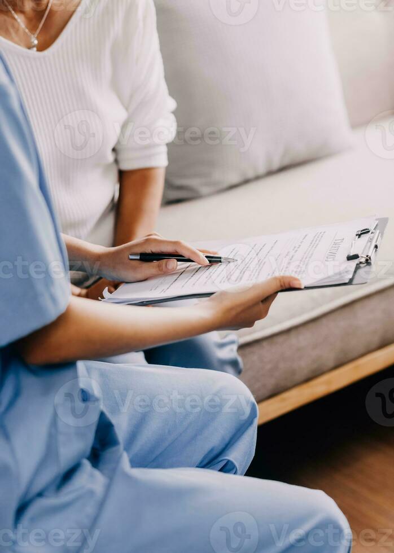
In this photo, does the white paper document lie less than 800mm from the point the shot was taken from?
No.
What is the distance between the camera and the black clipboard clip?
~1028mm.
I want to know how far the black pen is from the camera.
~1099mm.
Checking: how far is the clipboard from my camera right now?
~998mm.
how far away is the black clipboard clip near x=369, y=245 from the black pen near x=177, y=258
~222mm.
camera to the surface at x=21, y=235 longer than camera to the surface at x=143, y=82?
No.
